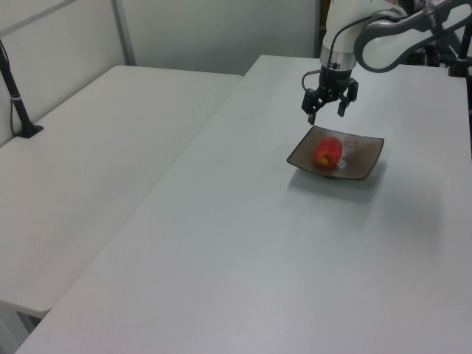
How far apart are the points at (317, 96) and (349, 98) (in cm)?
9.4
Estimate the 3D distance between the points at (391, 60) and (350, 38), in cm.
13.0
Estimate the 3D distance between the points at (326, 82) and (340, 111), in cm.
14.3
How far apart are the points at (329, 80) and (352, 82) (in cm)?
9.7
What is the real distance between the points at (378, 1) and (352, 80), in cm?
23.5
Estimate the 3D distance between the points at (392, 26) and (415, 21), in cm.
4.4
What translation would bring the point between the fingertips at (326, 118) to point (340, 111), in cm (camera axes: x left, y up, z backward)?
-3.9, 1.9, -0.7
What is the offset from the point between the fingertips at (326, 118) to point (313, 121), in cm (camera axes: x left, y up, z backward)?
4.1, -1.2, 3.0
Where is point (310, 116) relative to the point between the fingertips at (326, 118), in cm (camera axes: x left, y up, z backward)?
4.8, 0.0, 4.1
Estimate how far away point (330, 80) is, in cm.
108.3
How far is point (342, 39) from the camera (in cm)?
100.1
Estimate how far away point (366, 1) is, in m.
0.947
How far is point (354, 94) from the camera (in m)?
1.169
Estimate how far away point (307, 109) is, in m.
1.134
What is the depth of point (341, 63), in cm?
103.9
